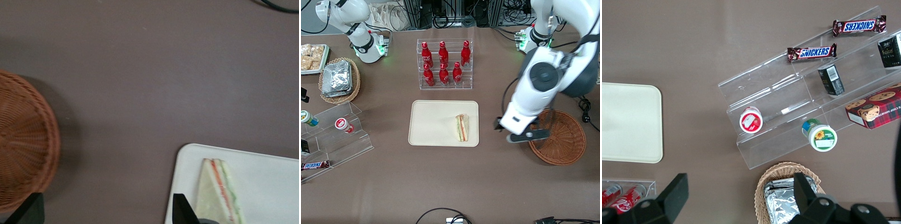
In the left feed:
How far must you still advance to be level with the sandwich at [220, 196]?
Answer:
29.0 cm
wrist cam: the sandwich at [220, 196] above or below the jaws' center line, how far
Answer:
down: 15.4 cm
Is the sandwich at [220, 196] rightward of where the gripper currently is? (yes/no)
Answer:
yes
